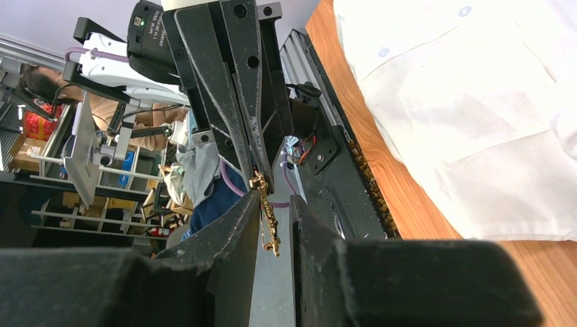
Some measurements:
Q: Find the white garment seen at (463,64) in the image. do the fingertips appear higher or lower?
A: lower
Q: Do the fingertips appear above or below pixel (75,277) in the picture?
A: above
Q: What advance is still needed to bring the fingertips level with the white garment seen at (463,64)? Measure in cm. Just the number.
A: 16.9
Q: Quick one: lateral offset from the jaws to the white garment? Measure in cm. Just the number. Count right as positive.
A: 17.7
